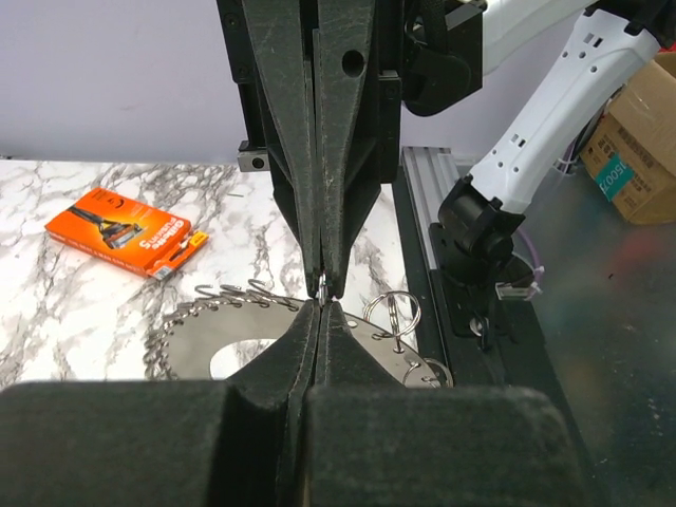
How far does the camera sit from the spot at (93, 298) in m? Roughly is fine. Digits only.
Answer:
0.52
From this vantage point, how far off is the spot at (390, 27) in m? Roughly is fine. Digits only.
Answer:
0.17
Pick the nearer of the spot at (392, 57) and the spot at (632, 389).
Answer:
spot at (392, 57)
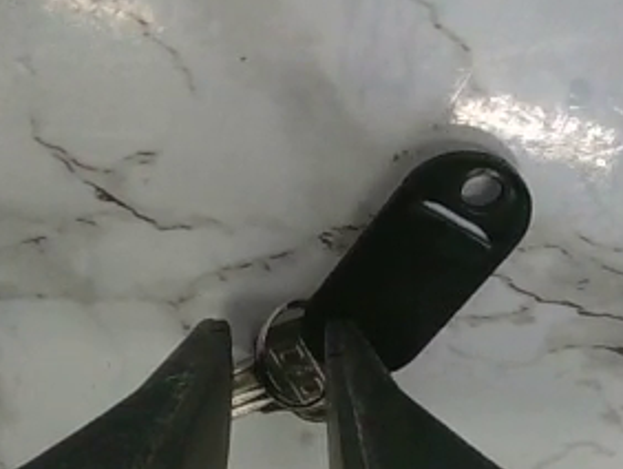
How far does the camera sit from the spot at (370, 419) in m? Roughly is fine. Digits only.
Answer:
0.10
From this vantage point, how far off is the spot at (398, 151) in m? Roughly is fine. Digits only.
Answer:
0.14
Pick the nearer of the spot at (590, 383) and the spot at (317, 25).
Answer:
spot at (317, 25)
